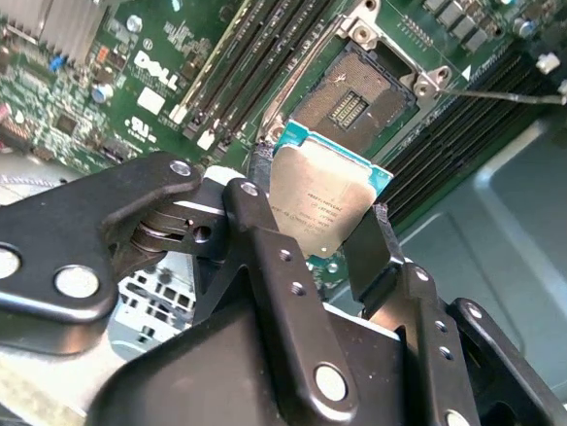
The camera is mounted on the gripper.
- Which one is less deep in the scene, the thin metal lever seen at <500, 95> or the cpu seen at <327, 191>?
- the cpu
- So how far away from us is the green motherboard seen at <132, 94> in this picture?
- roughly 22.6 cm
- Estimate the real-world distance between the green motherboard seen at <132, 94> and pixel <202, 36>.
- roughly 5.5 cm
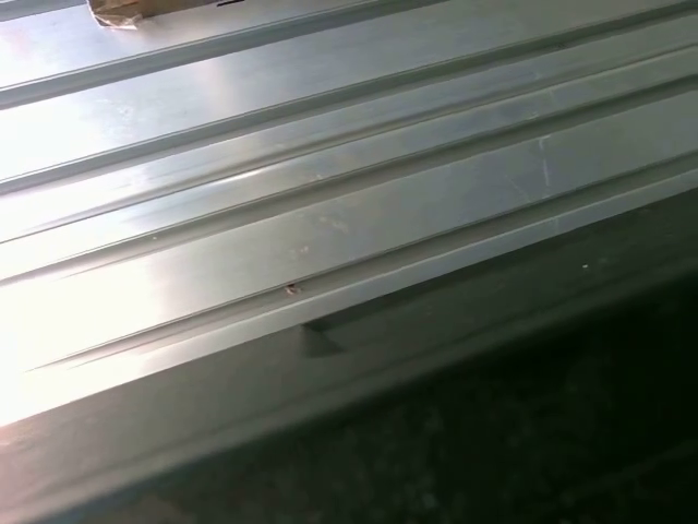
- So how far away from us is pixel <602, 202> in this picture?
- roughly 22.0 cm
- Estimate the real-world distance between the ribbed table seen at <326, 163> and pixel <383, 235>.
- roughly 4.3 cm
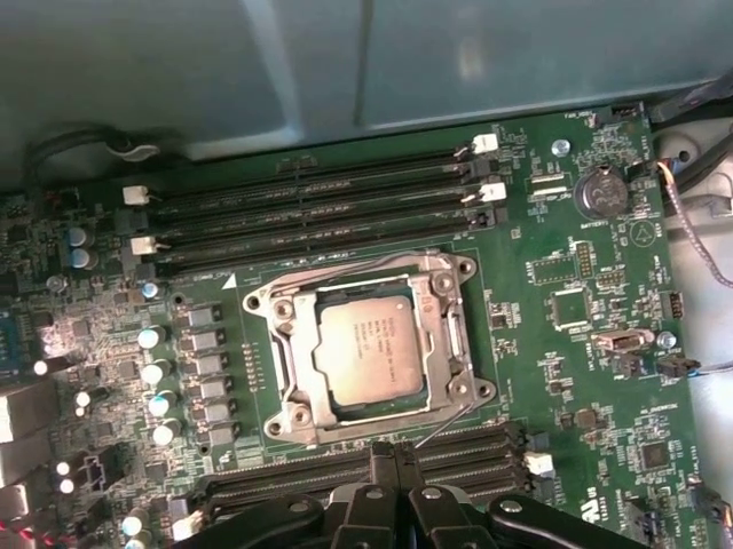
- So how far away from us is pixel <29, 411> in this picture?
- roughly 17.6 cm
- Estimate the real-world distance between pixel <158, 439> and the cpu cover seen at <449, 332>.
- roughly 13.1 cm
